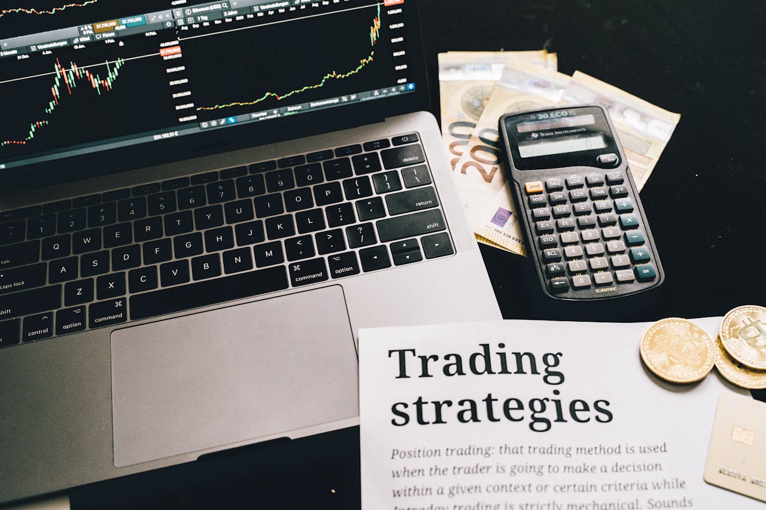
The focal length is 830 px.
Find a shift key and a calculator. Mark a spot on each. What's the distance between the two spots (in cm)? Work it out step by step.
Shift key: pixel (410, 225), depth ≈ 51.0 cm
Calculator: pixel (579, 204), depth ≈ 50.9 cm
Difference across the image ≈ 10.4 cm
Depth difference = 51.0 − 50.9 = 0.1 cm
Distance = √(difference across the image² + depth difference²) = √(10.4² + 0.1²) = 10.4 cm
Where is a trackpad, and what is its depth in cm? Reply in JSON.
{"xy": [231, 375], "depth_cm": 47.2}
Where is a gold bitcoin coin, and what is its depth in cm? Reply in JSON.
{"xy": [678, 351], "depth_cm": 46.9}
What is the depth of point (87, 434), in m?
0.462
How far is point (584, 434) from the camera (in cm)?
45.3
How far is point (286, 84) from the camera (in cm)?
52.3
